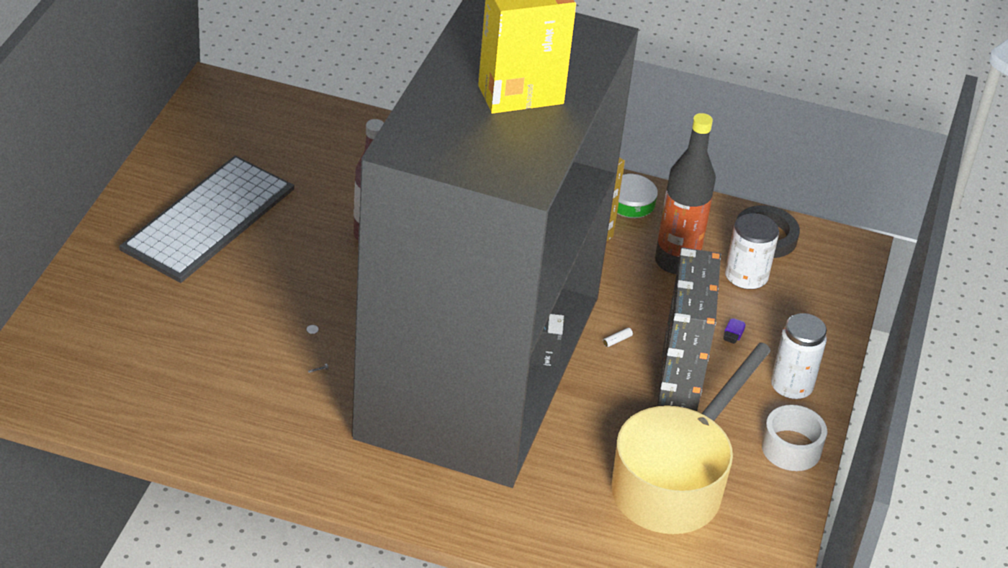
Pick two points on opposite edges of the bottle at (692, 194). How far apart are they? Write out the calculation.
True size: about 7.4 cm
Edges: (667, 189), (711, 198)
Apparent size = sqrt((711 - 667)^2 + (198 - 189)^2) = 45 px
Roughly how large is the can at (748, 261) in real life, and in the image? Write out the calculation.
True size: about 12.7 cm
Edges: (743, 288), (759, 214)
Apparent size = sqrt((759 - 743)^2 + (288 - 214)^2) = 76 px
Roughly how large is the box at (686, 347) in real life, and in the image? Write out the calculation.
True size: about 24.2 cm
Edges: (676, 405), (704, 251)
Apparent size = sqrt((704 - 676)^2 + (405 - 251)^2) = 157 px
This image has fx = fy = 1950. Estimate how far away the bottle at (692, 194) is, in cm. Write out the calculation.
Depth = focal length * true size / apparent size = 1950 * 7.4 / 45 = 320.7 cm
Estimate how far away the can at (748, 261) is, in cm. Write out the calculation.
Depth = focal length * true size / apparent size = 1950 * 12.7 / 76 = 325.9 cm
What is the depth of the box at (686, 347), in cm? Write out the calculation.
Depth = focal length * true size / apparent size = 1950 * 24.2 / 157 = 300.6 cm
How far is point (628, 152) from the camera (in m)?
4.420
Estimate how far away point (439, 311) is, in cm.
270.5
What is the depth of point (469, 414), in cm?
281.9
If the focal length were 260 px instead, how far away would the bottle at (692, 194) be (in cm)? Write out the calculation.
Depth = focal length * true size / apparent size = 260 * 7.4 / 45 = 42.8 cm
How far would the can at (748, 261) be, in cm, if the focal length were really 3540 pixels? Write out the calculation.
Depth = focal length * true size / apparent size = 3540 * 12.7 / 76 = 591.6 cm
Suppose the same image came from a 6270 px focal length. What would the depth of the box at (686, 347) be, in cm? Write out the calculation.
Depth = focal length * true size / apparent size = 6270 * 24.2 / 157 = 966.5 cm
